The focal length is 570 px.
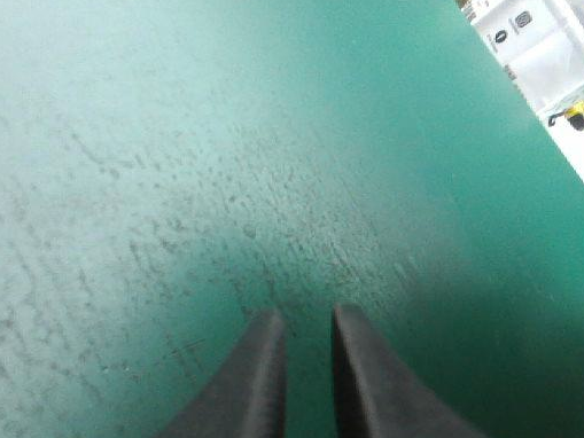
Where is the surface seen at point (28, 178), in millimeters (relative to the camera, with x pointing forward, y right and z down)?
(291, -134, -21)

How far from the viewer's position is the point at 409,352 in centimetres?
37.0

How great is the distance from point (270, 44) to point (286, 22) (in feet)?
0.146

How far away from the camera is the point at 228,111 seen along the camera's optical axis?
389 mm

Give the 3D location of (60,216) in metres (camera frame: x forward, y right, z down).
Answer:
(0.292, -0.117, -0.002)

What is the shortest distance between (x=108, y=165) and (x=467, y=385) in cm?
27.3

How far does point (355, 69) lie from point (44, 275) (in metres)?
0.339

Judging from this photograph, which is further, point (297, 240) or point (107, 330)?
point (297, 240)

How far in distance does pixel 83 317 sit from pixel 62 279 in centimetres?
2.1

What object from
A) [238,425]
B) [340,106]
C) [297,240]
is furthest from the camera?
[340,106]

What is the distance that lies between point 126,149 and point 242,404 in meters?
0.277

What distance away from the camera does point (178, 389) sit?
0.912ft

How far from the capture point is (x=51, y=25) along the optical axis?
34.8 centimetres

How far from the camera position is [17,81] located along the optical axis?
0.316m

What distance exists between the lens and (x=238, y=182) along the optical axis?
363 mm

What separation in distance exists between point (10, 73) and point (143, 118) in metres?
0.075

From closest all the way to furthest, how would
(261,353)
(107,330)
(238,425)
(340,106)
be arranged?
(238,425), (261,353), (107,330), (340,106)

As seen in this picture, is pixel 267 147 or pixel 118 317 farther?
pixel 267 147

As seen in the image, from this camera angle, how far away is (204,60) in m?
0.402

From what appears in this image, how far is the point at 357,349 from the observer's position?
0.096 meters

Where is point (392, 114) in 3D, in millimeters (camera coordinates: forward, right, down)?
(512, 92, -96)

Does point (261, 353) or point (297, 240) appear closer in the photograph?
point (261, 353)

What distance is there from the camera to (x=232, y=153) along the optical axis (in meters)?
0.373
